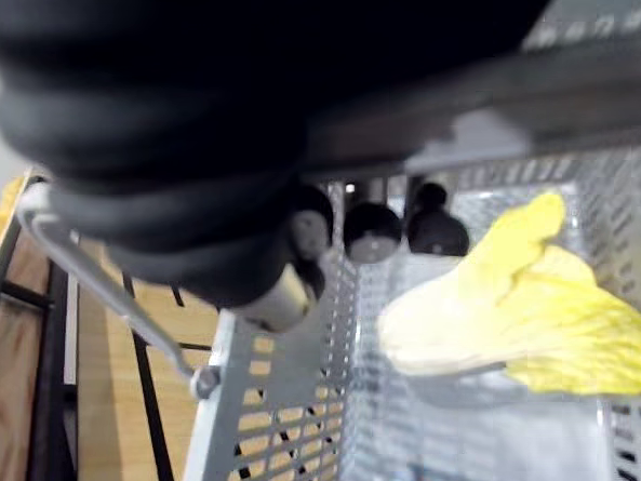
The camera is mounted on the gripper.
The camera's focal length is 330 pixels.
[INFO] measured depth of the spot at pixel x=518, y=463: 23.1 centimetres
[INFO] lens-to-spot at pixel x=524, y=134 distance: 6.5 centimetres
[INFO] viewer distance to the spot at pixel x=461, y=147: 6.9 centimetres
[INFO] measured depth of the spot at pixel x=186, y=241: 6.0 centimetres
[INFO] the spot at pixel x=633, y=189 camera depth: 20.2 centimetres
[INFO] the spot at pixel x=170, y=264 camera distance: 6.3 centimetres
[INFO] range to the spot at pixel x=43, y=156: 4.8 centimetres
